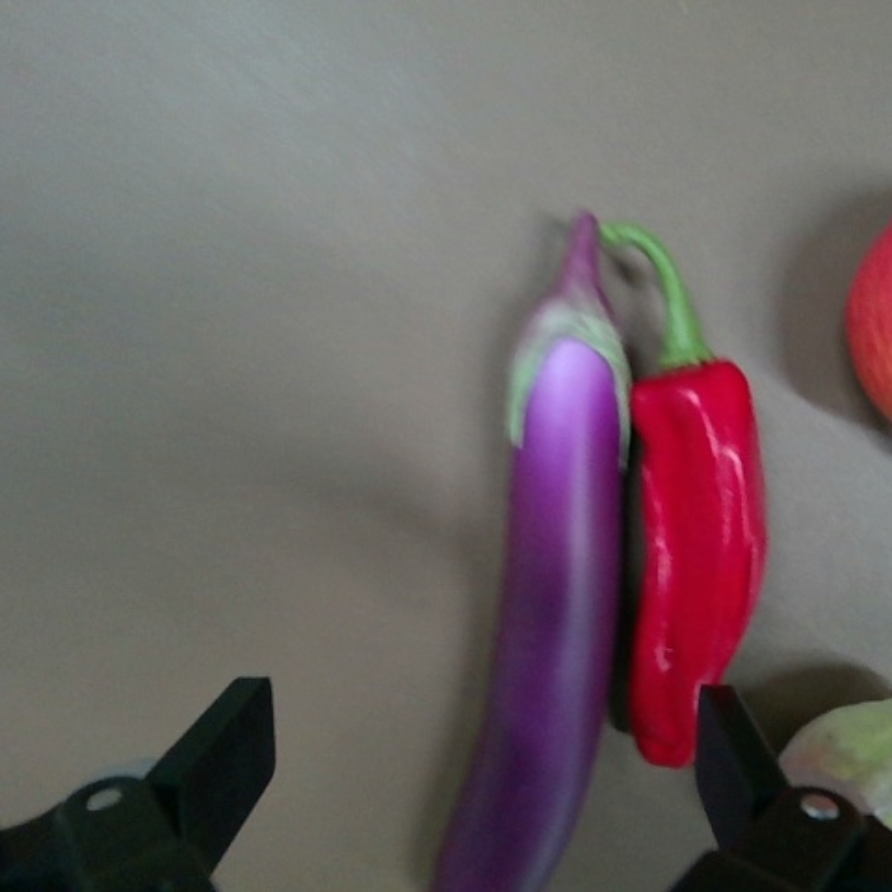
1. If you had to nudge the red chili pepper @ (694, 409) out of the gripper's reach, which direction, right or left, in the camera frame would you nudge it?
Right.
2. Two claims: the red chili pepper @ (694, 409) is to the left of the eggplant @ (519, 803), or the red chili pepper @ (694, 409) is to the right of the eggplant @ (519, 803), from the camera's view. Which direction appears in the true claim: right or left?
Right.
